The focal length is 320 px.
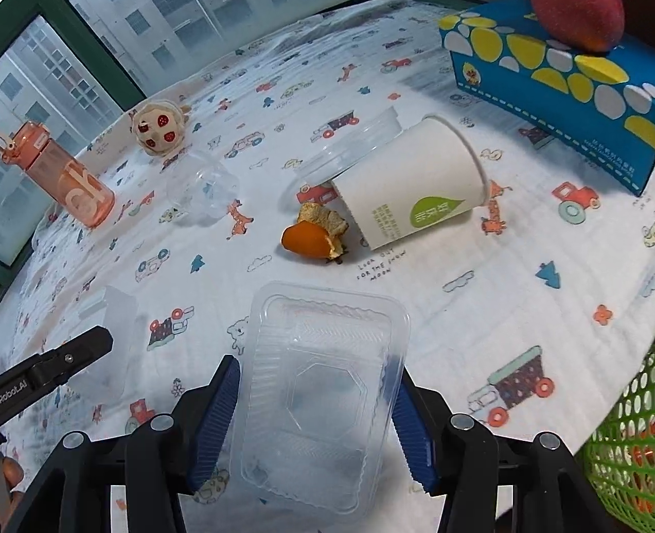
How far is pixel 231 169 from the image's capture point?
33.0cm

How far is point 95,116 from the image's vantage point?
48.8 centimetres

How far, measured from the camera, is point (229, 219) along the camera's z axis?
286mm

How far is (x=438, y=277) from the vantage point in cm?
18.8

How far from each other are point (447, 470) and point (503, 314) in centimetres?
12.3

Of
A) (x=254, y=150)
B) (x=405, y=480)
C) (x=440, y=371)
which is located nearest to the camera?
(x=405, y=480)

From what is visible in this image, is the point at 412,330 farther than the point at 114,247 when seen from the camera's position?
No

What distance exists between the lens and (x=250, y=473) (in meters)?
0.12

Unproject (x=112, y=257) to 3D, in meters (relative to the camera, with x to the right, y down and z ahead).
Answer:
(-0.273, -0.015, 0.337)

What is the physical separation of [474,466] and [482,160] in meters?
0.23

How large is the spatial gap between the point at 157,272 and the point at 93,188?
0.24m

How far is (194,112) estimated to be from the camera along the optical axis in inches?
18.91

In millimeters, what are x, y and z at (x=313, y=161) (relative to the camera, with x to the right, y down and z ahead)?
(-11, -92, 268)

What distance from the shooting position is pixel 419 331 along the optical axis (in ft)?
0.57

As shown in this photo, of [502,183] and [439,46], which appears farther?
[439,46]

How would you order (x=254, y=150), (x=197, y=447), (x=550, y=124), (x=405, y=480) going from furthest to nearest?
(x=254, y=150), (x=550, y=124), (x=405, y=480), (x=197, y=447)

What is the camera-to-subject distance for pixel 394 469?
0.14 m

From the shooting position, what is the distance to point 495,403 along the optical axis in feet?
0.45

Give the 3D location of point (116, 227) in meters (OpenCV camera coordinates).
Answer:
(-0.294, -0.058, 0.370)

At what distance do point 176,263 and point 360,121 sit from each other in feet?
0.76

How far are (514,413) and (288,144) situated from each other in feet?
1.01

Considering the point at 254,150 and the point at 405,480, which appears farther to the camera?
the point at 254,150

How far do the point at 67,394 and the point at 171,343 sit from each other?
0.621 feet
